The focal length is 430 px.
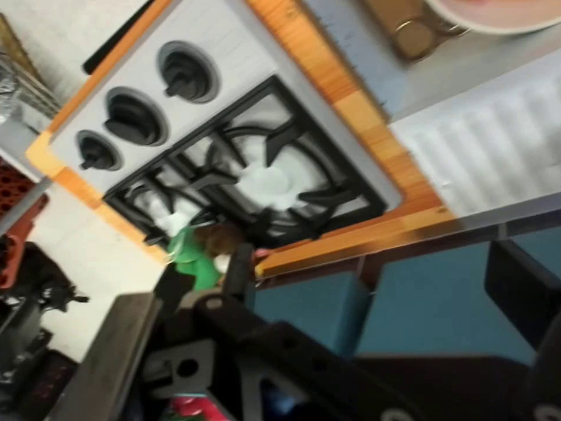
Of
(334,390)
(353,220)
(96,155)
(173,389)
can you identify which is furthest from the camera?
(96,155)

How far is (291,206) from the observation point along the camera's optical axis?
1.218 ft

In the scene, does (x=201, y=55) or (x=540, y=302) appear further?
(x=201, y=55)

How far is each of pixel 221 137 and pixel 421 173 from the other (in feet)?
0.518

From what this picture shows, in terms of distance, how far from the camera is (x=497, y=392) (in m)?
0.078

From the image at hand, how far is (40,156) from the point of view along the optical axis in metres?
0.502

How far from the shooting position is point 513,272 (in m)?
0.129

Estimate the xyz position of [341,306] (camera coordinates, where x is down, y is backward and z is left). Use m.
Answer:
(0.076, -0.339, -0.049)

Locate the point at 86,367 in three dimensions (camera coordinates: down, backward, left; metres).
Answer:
(0.031, -0.088, 0.039)

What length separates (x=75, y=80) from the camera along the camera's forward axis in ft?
3.972

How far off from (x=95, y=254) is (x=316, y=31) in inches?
80.70

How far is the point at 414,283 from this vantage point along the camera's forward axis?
1.011 ft

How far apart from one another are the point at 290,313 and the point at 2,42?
1.211 meters

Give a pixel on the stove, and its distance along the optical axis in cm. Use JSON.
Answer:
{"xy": [238, 47], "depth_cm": 28.7}

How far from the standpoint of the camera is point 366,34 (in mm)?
316

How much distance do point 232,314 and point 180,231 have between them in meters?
0.350

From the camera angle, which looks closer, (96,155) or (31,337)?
(96,155)

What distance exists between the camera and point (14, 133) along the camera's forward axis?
1.161 m
